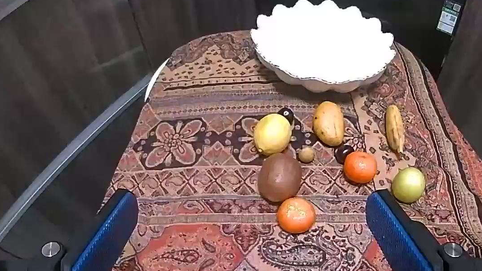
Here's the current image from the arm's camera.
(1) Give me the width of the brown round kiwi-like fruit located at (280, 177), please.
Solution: 5.5 cm
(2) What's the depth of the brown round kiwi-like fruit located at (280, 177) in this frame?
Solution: 33.5 cm
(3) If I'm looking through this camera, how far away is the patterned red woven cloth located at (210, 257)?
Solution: 30.7 cm
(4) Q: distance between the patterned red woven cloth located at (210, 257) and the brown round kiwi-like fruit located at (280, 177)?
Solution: 13.4 cm
